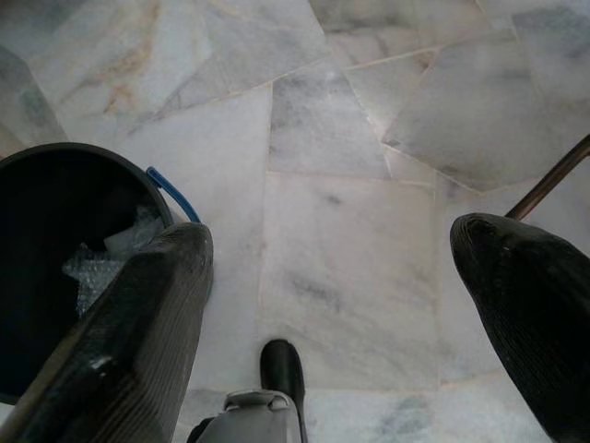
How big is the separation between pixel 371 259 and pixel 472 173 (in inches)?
9.98

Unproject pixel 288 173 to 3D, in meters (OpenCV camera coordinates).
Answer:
(-0.015, -0.084, 0.711)

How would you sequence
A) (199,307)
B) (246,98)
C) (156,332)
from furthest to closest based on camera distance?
(246,98), (199,307), (156,332)

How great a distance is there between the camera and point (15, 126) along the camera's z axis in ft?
2.559

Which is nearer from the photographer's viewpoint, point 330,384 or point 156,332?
point 156,332

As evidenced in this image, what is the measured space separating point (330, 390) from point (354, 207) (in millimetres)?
323

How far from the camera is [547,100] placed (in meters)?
0.730

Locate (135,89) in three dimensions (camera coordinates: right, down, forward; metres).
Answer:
(-0.335, -0.267, 0.774)

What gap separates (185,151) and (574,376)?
0.740 metres

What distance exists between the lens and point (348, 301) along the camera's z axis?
65.9cm

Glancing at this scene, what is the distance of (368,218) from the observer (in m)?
0.688

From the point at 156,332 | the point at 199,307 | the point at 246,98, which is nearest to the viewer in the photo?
the point at 156,332

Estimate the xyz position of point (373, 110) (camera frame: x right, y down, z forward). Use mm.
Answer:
(153, -210, 732)

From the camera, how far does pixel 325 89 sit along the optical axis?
2.442 feet

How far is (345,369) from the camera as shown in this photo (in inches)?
25.11

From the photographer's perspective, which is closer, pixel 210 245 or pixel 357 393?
pixel 210 245

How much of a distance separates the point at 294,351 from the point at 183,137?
0.459 metres

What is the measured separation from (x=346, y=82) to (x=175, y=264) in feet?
2.426

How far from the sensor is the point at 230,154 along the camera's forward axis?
2.381 ft

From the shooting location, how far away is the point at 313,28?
77.1cm

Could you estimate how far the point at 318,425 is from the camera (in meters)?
0.623

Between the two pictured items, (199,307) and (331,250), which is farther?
(331,250)

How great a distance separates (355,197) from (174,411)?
0.644 metres
